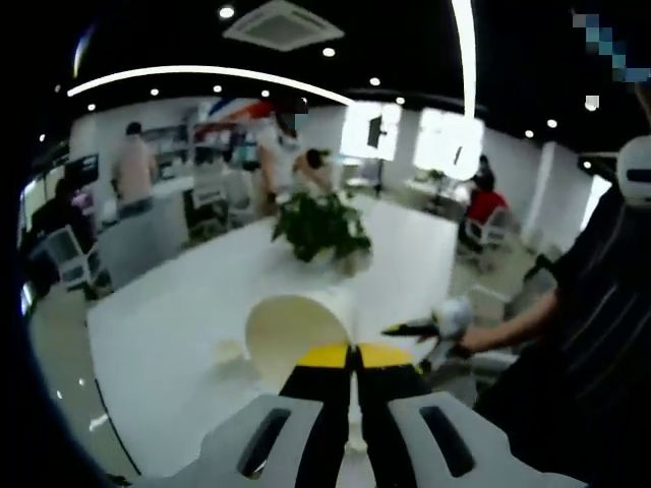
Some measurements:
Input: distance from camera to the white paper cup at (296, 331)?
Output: It's roughly 11.4 cm from the lens.
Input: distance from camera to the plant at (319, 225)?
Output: It's roughly 81.3 cm from the lens.
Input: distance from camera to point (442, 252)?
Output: It's roughly 124.8 cm from the lens.
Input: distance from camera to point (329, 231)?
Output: It's roughly 81.0 cm from the lens.
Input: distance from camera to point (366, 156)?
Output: It's roughly 547.4 cm from the lens.
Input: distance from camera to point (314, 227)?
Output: It's roughly 80.4 cm from the lens.
